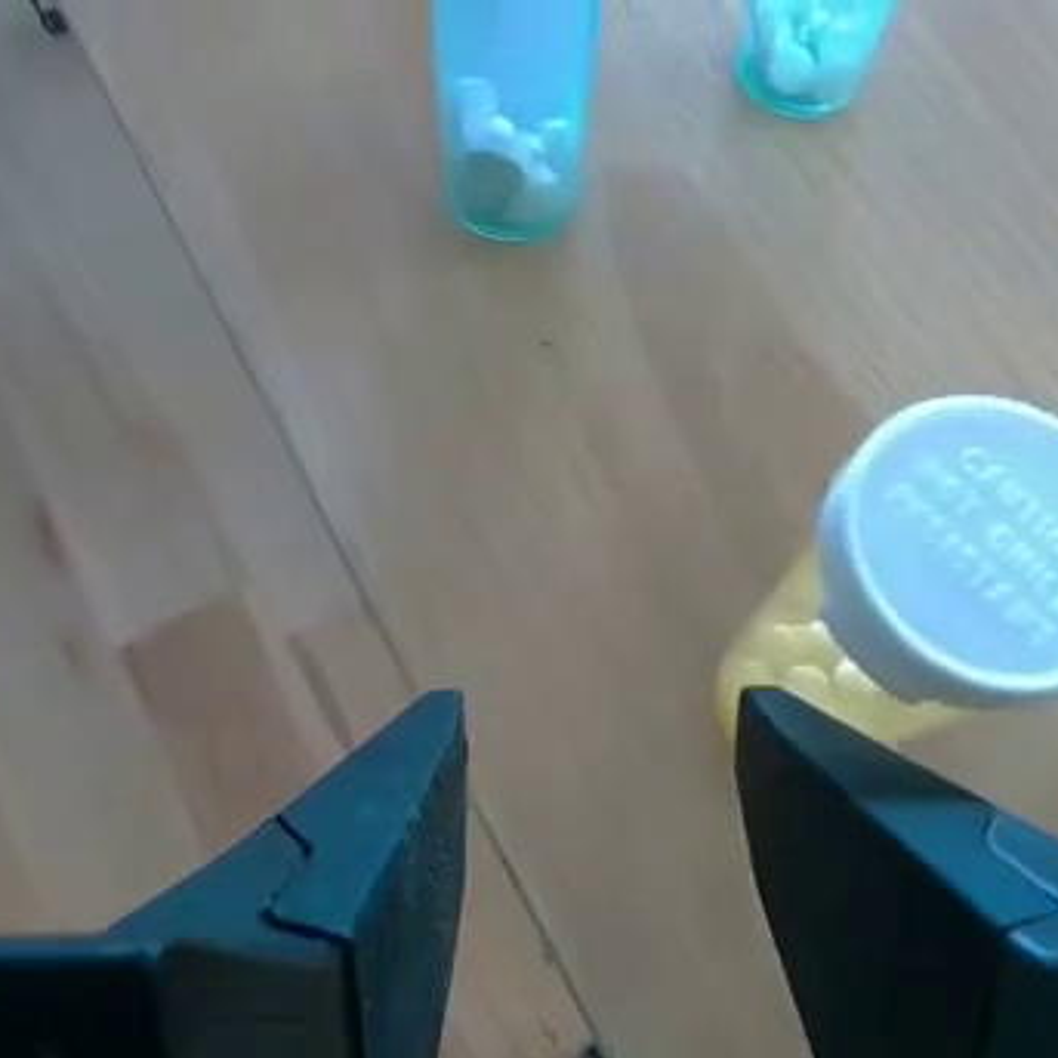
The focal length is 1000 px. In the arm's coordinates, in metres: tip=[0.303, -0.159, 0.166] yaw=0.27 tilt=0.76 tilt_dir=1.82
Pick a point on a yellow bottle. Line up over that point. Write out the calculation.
Yellow bottle: at (967, 599)
Where the gripper would land: (597, 776)
Offset right in the picture: about 0.025 m
Offset up in the picture: about 0.003 m
Picture right, in the arm's axes = (cos(yaw), sin(yaw)) = (cos(0.27), sin(0.27)) = (0.964, 0.267)
Picture up, in the arm's axes = (-sin(yaw), cos(yaw)) = (-0.267, 0.964)
Move = offset right * picture right + offset up * picture up = 0.025 * (0.964, 0.267) + 0.003 * (-0.267, 0.964) = (0.023, 0.010) m
New position = tip + move = (0.303, -0.159) + (0.023, 0.010) = (0.326, -0.149) m
Distance to move = sqrt(0.023^2 + 0.010^2) = 0.025 m
Lined up to begin with (within 0.02 m)? 0.025 >= 0.02, so no
